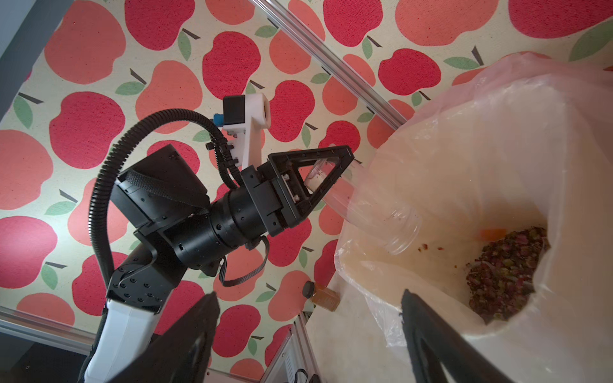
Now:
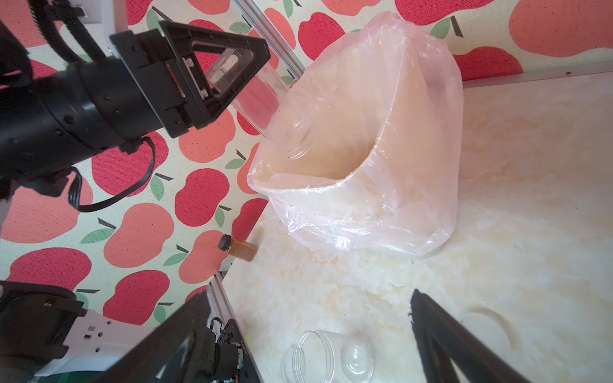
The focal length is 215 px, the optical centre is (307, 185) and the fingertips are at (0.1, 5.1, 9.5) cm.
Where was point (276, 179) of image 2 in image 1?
[368, 270]
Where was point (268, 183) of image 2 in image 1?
[357, 274]
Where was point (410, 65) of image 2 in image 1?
[582, 152]
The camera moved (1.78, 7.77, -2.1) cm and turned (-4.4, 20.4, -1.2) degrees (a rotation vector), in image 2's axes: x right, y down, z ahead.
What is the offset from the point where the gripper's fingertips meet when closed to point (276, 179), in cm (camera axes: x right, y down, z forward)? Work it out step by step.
Same point in image 1: (368, 270)
Lens distortion: small
With the camera's turn undone = (368, 270) rotated by (4.4, -20.4, 1.2) degrees = (288, 249)
Parallax in y = 249 - 179 = 70 px
Pixels from centre = 249 - 185 = 64 px
Depth = (focal length * move down - pixels from centre * move ahead) / parallax = (215 * 7.77 - 64 * (-2.1)) / 70 = (1670.55 - (-134.4)) / 70 = 1804.95 / 70 = 25.8 cm
Right of the camera ~ -3.8 cm
Down from the camera ~ -0.6 cm
From the fingertips = (right, down, depth) - fingertips = (-3.8, -0.6, 25.8) - (0.1, 5.1, 9.5) = (-3.9, -5.7, 16.3) cm
If I closed now, would that point be between the fingertips? no
